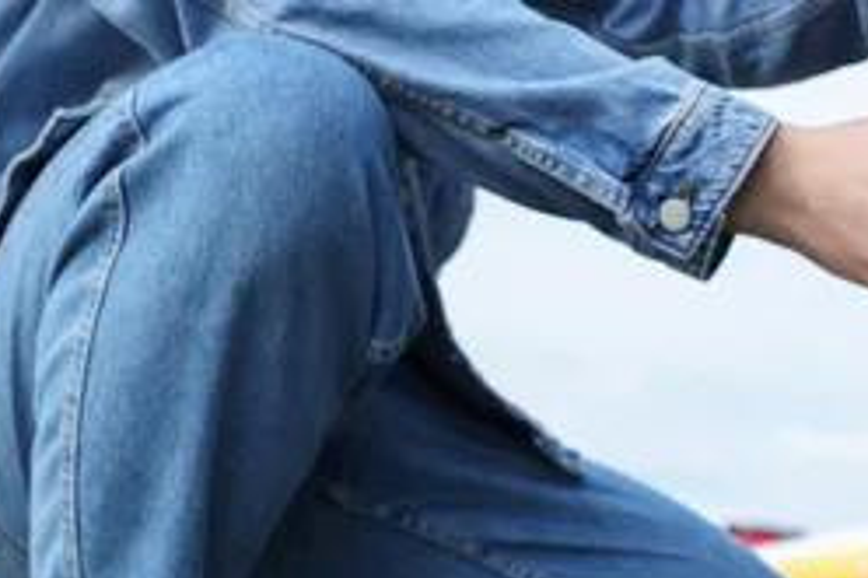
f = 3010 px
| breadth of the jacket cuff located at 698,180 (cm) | 4 |
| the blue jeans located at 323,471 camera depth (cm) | 172 |
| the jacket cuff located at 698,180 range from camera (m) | 1.43 |
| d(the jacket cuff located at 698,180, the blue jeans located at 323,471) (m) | 0.37 |
